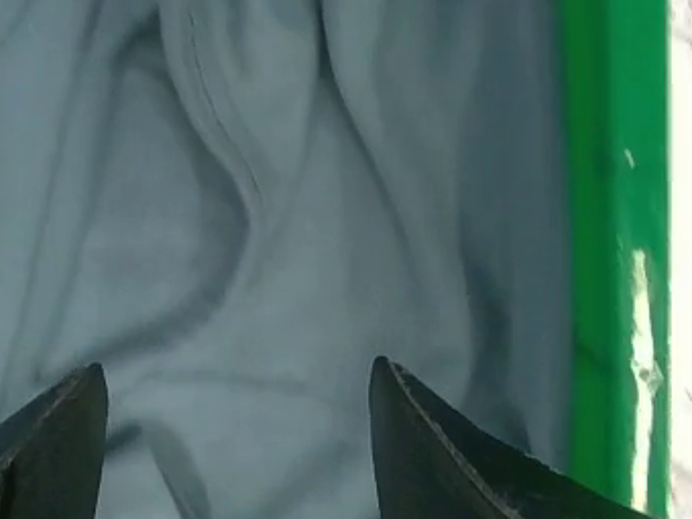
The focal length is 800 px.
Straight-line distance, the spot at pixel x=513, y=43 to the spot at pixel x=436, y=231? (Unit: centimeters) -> 5.1 cm.
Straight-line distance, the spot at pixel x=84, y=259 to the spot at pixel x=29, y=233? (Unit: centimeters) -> 1.6 cm.
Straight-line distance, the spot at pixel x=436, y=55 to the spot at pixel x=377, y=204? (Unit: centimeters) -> 4.1 cm.
